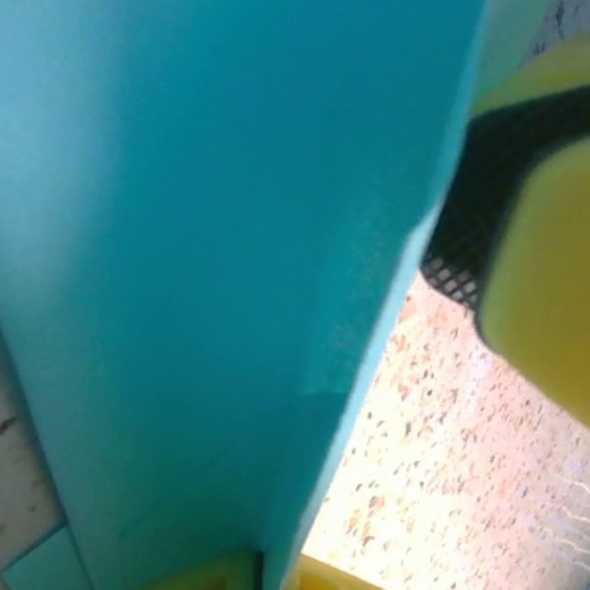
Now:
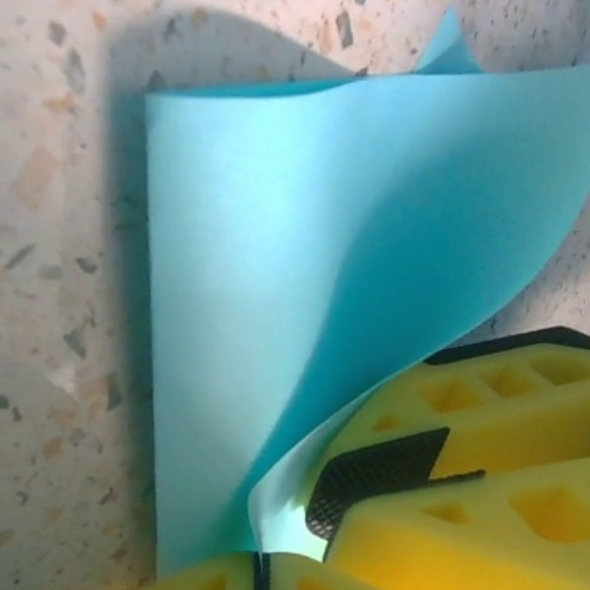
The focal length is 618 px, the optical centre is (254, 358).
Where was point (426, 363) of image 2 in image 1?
moved
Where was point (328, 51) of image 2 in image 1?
out of view
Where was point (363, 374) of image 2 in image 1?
moved
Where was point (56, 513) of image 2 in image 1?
moved
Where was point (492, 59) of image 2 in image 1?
out of view
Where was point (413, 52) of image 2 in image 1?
out of view
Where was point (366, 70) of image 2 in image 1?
out of view
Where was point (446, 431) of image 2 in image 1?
moved
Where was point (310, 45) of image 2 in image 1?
out of view
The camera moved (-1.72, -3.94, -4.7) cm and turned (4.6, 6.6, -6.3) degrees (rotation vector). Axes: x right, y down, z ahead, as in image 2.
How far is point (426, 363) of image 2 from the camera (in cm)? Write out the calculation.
In image 1: it moved, so can't triangulate
Estimated depth ≈ 12.1 cm
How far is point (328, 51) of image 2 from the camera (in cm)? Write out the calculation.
In image 1: out of view, so can't triangulate
Estimated depth ≈ 8.1 cm
